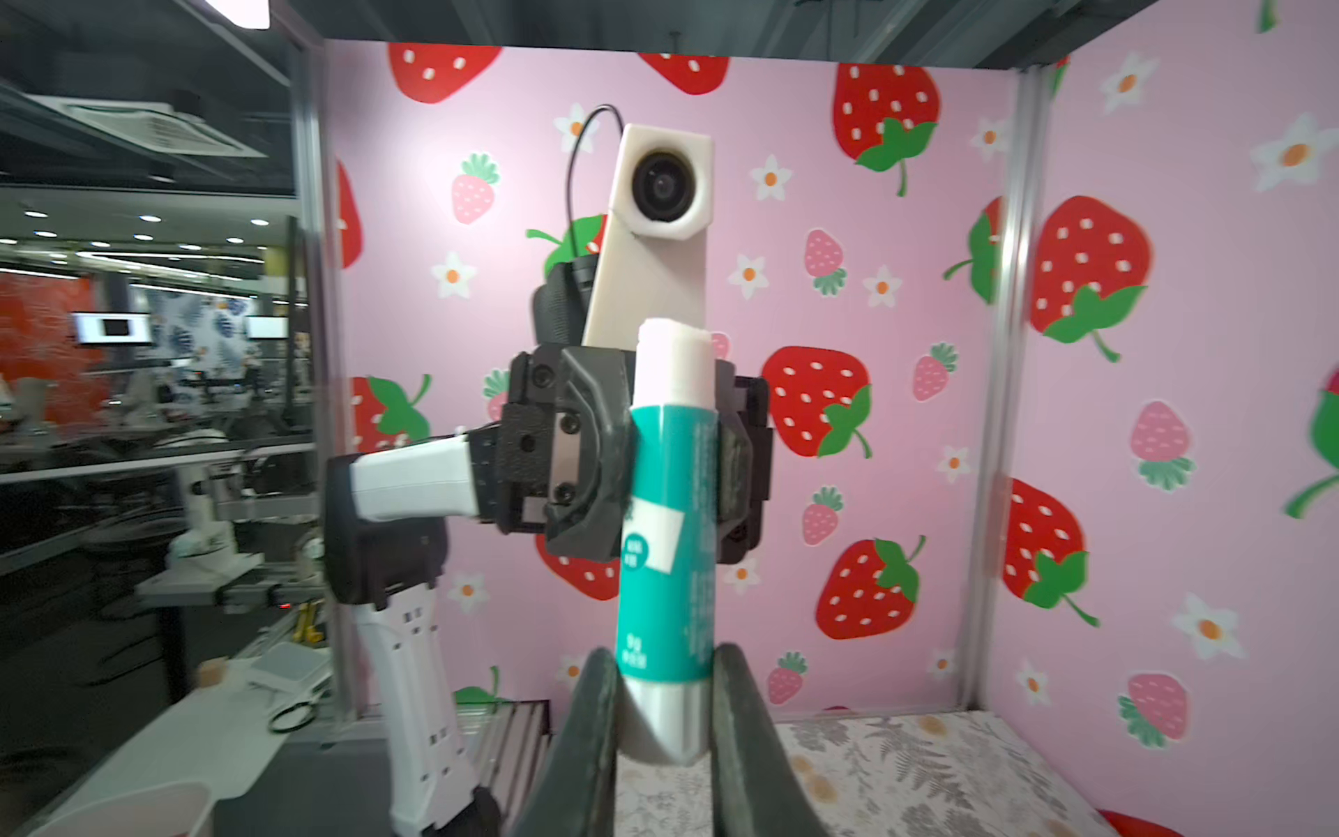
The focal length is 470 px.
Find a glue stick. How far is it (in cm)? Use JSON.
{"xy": [667, 585], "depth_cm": 8.9}
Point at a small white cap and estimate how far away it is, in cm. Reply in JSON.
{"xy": [676, 341], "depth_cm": 10.2}
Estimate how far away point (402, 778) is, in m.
0.425
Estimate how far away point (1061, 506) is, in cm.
68.0
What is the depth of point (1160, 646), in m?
0.555
